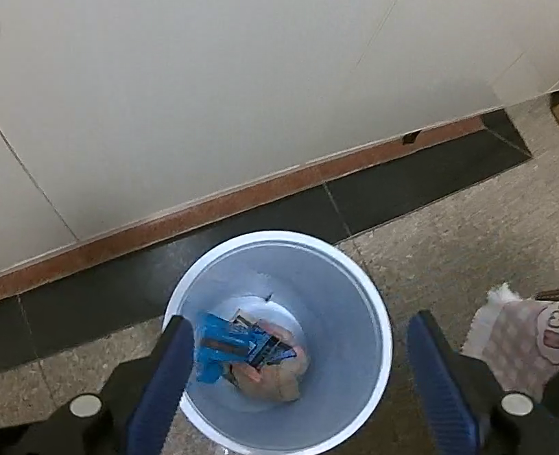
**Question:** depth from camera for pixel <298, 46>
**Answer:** It's 15.2 inches away.

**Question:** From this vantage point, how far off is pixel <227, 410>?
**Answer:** 21.1 inches.

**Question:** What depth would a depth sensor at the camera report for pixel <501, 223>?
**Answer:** That's 33.9 inches.

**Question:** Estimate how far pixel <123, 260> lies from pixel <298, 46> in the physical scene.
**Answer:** About 18.6 inches.

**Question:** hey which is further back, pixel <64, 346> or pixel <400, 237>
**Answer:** Pixel <400, 237> lies farther out.

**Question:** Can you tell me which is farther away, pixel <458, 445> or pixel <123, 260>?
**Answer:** Pixel <123, 260>.

